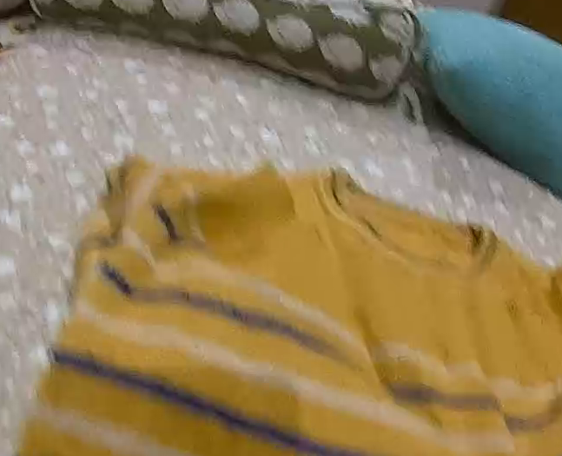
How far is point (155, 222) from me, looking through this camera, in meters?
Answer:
0.247 meters
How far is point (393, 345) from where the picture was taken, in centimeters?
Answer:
24.0 centimeters
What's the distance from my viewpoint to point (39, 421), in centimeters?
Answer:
15.7 centimeters
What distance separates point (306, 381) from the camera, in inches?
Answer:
7.6 inches
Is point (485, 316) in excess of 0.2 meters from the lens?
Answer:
yep
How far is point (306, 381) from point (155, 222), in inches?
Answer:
4.1 inches
